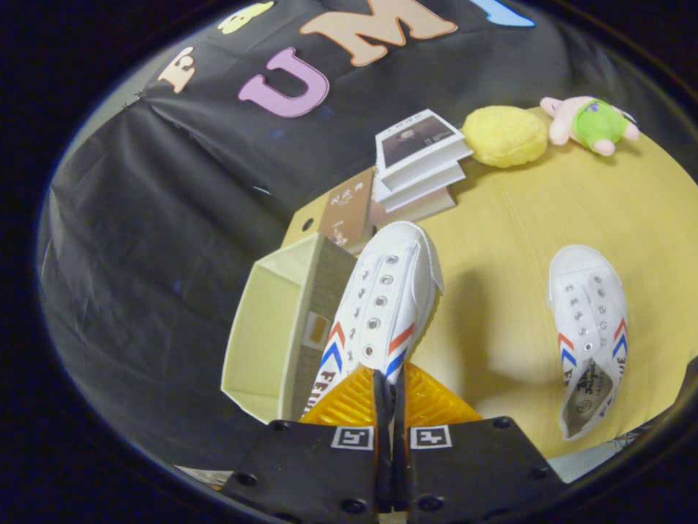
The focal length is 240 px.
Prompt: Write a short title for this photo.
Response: Gripper Reaching for a Sneaker

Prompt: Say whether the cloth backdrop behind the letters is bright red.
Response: No, the cloth backdrop is black.

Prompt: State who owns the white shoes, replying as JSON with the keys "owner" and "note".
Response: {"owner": null, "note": "The photo can't show who owns the shoes."}

Prompt: Which of the storage box located at (x=270, y=327) or the white shoe located at (x=386, y=298) is the shorter distance from the camera?
Response: the white shoe

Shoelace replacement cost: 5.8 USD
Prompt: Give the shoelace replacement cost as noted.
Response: 5.8 USD

